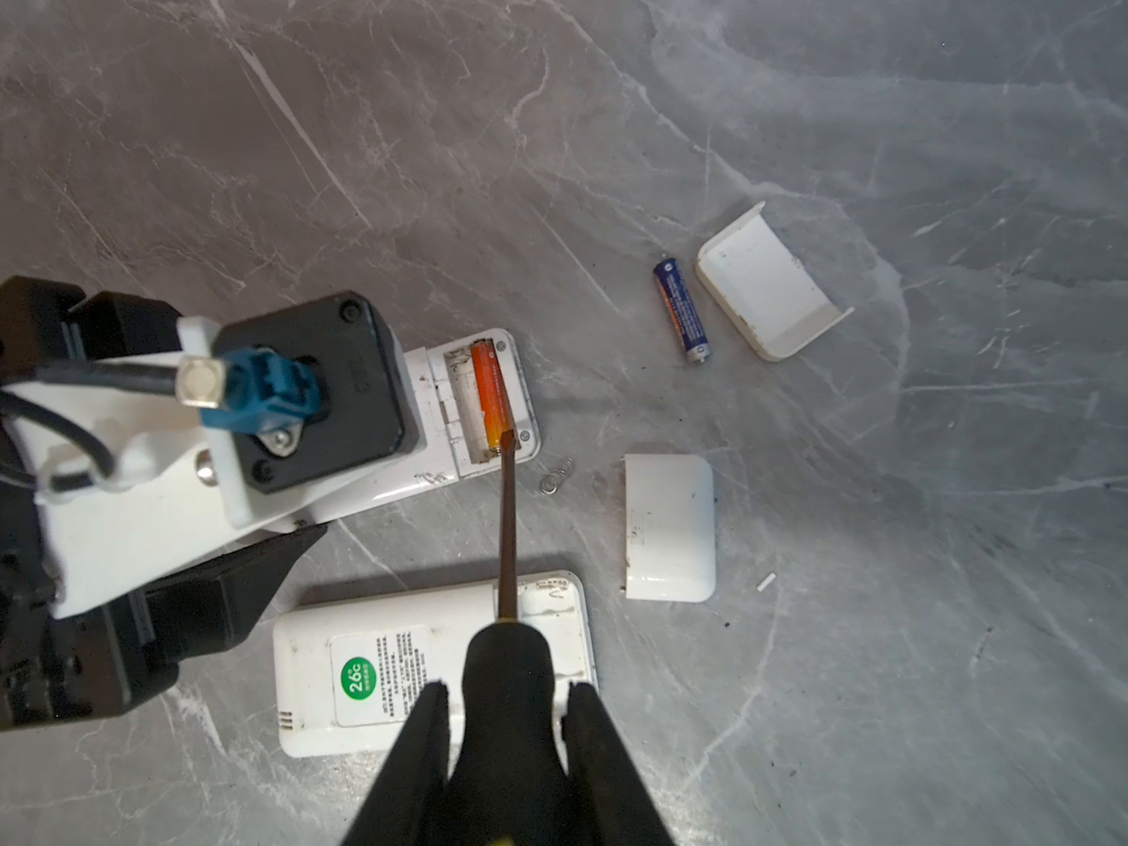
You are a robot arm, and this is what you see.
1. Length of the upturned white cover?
About 2.3 inches
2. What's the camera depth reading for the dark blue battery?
About 8.1 inches
